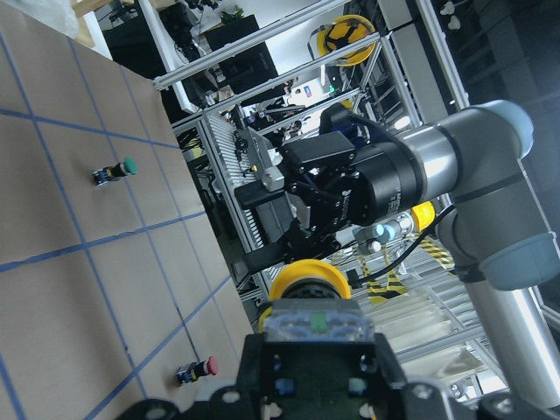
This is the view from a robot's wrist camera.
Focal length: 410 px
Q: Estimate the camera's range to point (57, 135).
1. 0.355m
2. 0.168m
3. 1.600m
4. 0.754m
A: 4
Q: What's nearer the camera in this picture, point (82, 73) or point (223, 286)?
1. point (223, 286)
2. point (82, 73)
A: 2
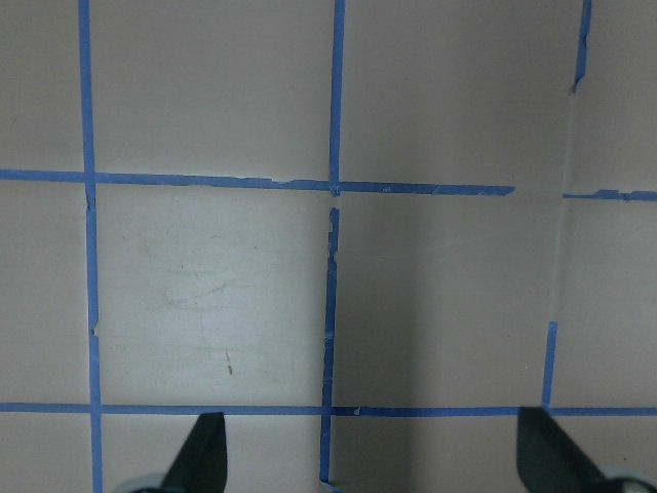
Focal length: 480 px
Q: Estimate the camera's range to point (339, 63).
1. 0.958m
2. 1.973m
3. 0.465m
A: 3
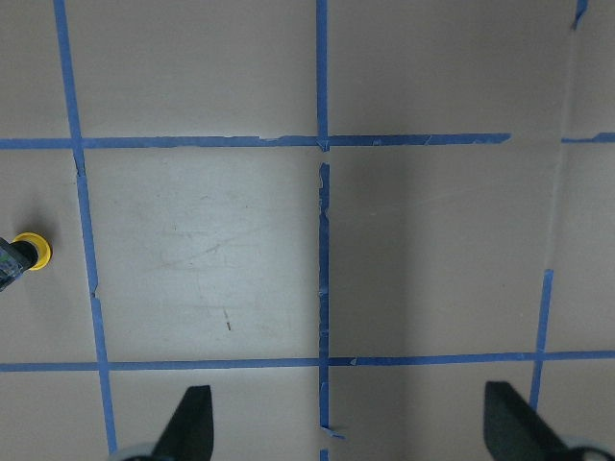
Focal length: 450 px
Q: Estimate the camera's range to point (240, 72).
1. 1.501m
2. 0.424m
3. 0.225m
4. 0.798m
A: 2
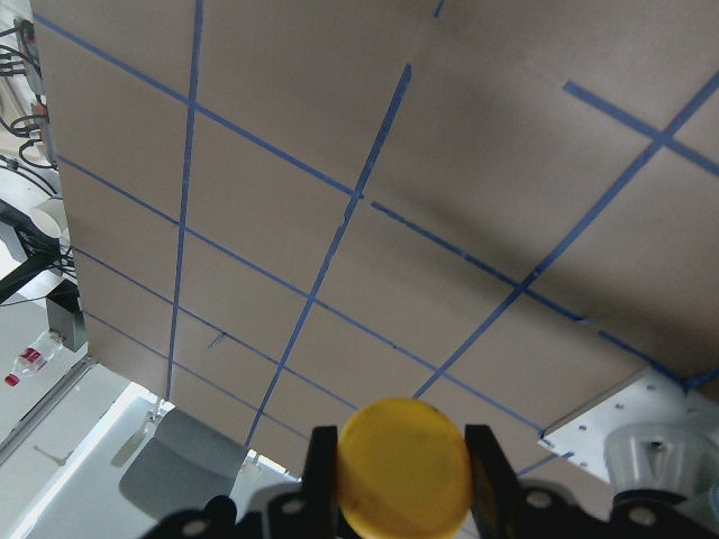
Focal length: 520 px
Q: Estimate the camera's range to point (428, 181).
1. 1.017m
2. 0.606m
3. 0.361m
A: 2
